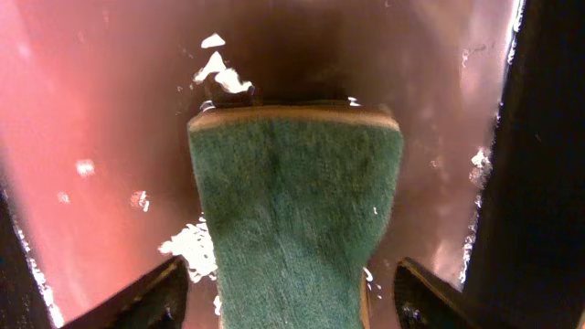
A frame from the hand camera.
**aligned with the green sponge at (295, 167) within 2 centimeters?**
no

